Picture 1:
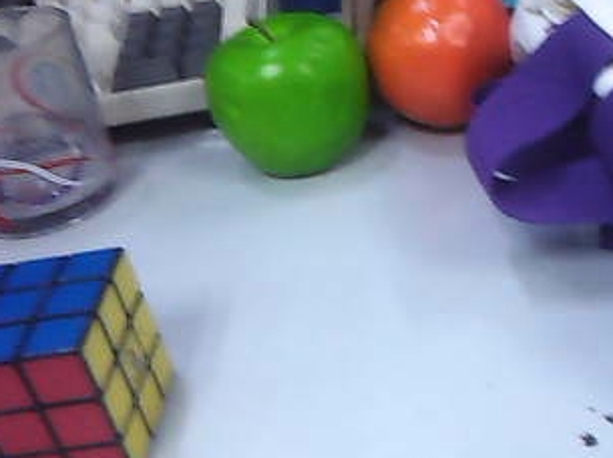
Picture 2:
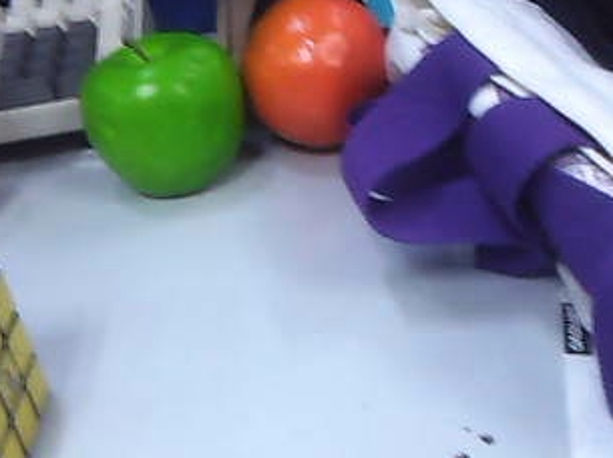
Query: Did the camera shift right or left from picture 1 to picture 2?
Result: right
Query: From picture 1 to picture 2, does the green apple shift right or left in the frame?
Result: left
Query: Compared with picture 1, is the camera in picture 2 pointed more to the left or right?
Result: right
